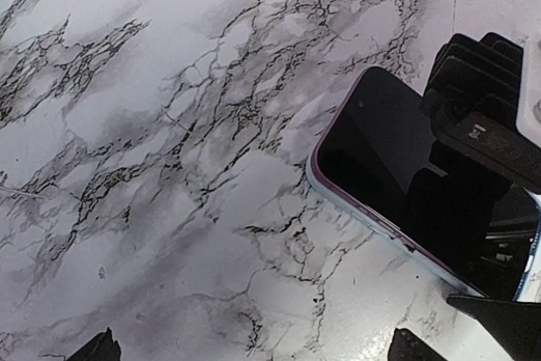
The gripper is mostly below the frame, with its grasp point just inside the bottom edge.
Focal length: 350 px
Measured at the fingertips, my distance to the lowest phone @ (x=378, y=161) is 4 inches.
